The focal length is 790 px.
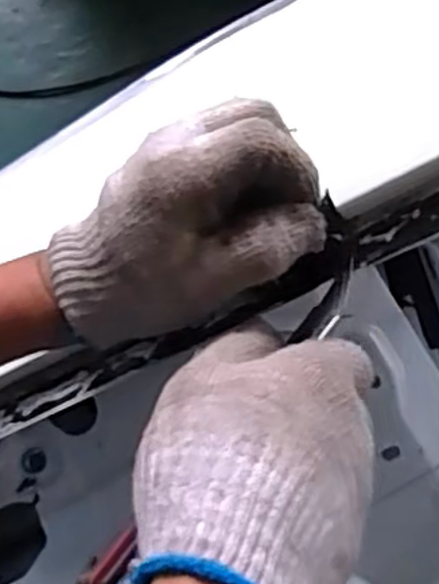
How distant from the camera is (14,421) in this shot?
0.46m

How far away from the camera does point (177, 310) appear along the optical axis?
1.161 feet

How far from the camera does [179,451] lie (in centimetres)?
28.3

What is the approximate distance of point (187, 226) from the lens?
0.33m

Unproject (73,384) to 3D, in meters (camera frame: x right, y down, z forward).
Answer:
(-0.079, 0.048, 0.440)

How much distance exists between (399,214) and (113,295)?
13.4cm

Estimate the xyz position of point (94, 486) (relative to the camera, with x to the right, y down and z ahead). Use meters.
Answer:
(-0.075, 0.114, 0.501)

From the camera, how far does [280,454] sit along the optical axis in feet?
0.93

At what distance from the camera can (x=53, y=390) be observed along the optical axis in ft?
1.46

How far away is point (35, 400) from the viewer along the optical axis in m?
0.45

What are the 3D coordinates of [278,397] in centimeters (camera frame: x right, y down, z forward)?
(2.1, 3.7, 29.2)

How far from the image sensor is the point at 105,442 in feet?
1.65

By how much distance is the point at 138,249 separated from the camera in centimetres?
33.5
